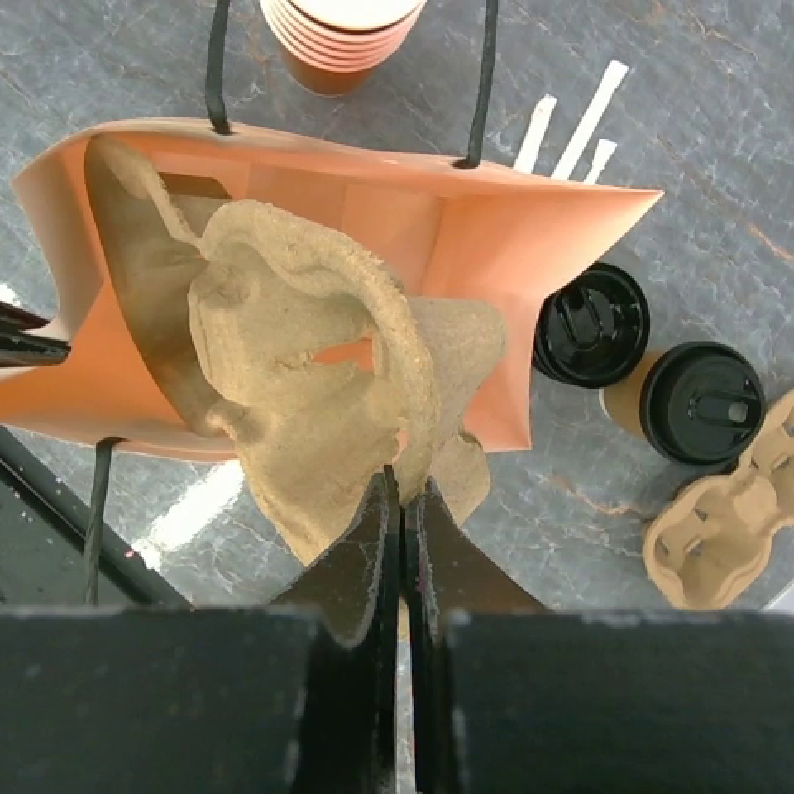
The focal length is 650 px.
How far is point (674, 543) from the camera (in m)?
0.554
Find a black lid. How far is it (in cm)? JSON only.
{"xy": [702, 392], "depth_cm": 43.1}
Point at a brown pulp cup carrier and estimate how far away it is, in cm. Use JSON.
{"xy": [708, 545], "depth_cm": 56.1}
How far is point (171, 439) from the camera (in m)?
0.238
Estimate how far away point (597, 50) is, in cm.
49.0
